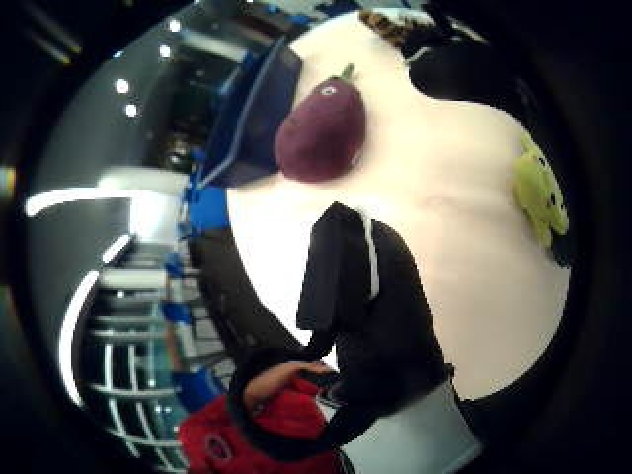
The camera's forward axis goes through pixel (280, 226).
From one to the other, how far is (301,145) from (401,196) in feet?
0.368

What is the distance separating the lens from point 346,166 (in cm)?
15.2

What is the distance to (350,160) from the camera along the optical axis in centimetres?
14.9

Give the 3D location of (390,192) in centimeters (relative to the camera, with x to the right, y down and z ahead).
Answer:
(11.0, -3.5, 13.2)

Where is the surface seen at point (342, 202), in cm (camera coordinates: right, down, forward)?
(7.3, -2.9, 17.2)

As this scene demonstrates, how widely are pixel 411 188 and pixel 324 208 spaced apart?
0.336 feet

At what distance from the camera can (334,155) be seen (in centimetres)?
14.0

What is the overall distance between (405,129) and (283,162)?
14.4cm

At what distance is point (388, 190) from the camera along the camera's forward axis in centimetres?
13.3

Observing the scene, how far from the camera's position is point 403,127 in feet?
0.384

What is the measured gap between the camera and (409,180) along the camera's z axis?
11.7 centimetres

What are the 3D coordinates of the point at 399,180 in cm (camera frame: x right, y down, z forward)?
(11.8, -4.6, 12.4)

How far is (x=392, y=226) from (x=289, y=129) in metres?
0.148

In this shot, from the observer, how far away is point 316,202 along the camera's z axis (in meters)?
0.200

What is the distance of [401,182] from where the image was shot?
123 mm

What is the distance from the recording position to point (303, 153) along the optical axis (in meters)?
0.145
